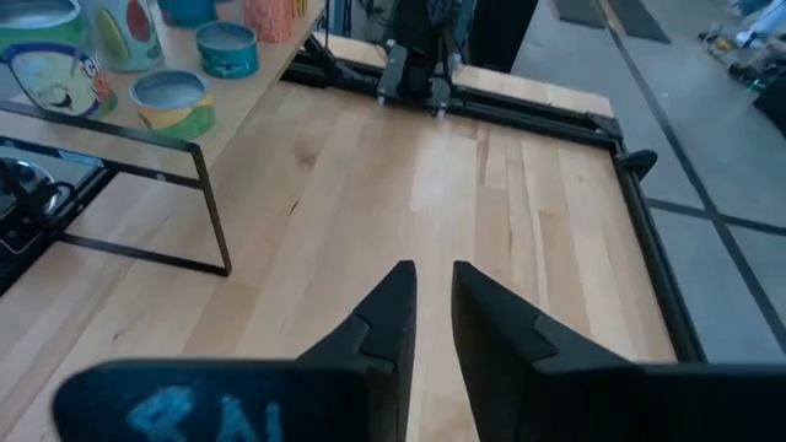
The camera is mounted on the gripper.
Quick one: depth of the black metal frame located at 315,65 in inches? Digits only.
27.9

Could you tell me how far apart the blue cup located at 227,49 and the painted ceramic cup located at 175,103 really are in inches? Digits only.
4.0

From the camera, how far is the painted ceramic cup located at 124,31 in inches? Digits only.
14.9

